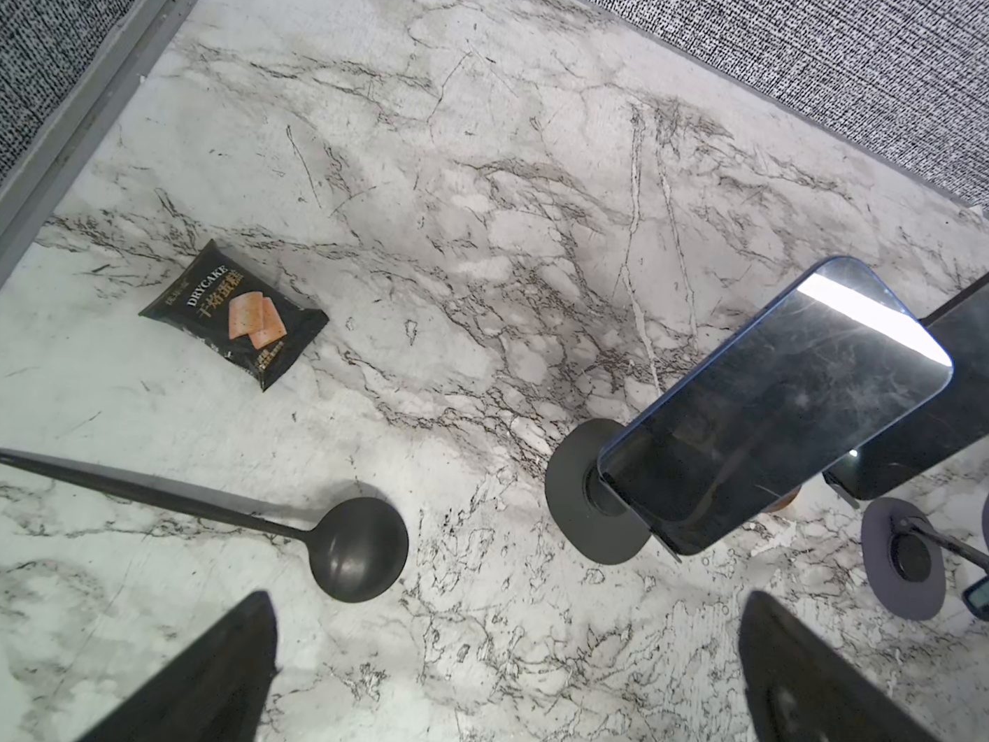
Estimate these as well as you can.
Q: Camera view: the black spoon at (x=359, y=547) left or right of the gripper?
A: Left!
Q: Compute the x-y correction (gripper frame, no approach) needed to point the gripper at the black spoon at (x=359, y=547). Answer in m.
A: Move 0.071 metres left and 0.105 metres down.
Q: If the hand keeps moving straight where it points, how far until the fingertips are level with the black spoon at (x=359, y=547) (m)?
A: I'd say 0.108 metres.
